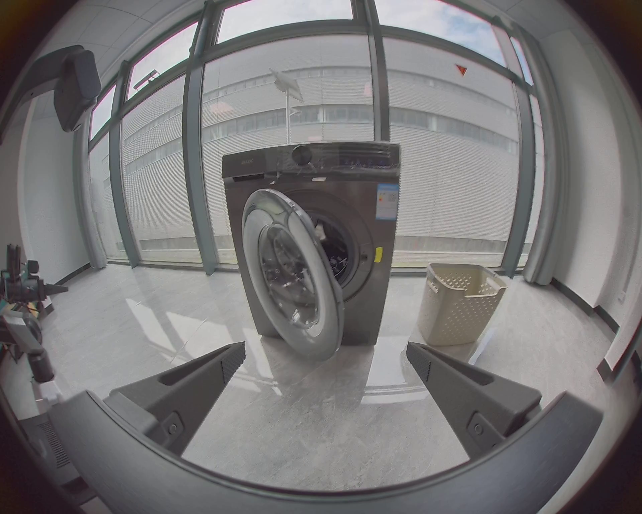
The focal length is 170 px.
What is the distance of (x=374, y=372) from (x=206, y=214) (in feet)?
5.528

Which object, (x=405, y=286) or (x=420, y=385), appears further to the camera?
(x=405, y=286)

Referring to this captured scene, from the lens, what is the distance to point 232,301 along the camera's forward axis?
1101 mm

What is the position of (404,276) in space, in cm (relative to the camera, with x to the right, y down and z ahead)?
(69.6, 17.5, 137.1)

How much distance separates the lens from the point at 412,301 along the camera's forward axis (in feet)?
3.473

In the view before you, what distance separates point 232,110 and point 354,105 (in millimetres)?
948

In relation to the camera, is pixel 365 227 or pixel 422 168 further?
pixel 422 168

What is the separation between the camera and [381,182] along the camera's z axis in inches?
18.96

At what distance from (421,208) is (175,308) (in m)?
1.973

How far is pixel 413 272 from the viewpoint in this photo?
4.472 ft

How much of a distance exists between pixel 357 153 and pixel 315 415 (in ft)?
2.853

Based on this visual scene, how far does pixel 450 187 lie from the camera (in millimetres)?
1107

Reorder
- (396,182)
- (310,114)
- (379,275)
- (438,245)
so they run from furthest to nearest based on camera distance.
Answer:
(438,245) > (310,114) > (379,275) > (396,182)

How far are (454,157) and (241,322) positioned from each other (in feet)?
6.128

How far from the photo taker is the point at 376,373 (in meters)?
0.624

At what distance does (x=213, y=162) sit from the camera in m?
1.213

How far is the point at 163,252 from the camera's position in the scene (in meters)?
1.602

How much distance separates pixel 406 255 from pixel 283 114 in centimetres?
147.3

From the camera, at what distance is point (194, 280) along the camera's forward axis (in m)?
1.362

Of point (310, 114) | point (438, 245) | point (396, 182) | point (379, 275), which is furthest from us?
point (438, 245)

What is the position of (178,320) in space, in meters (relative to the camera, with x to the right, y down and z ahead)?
(-0.916, 0.416, 0.878)

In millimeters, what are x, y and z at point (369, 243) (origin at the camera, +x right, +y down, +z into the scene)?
(161, -41, 564)
